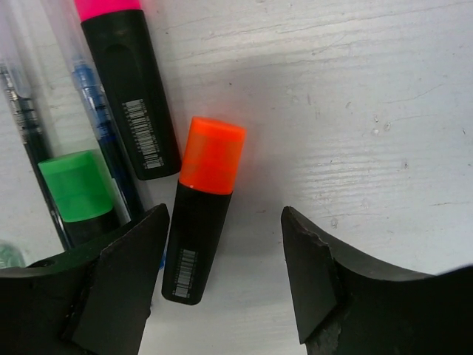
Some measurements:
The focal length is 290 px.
The estimated width of the orange-capped black marker at (199,211) is 2.6 cm.
The estimated depth of the pink-capped marker at (126,73) from the camera is 12.4 cm.
The distance from the camera to the blue pen is 13.9 cm.
In camera coordinates, the green-capped marker at (77,189) has a depth of 14.0 cm.
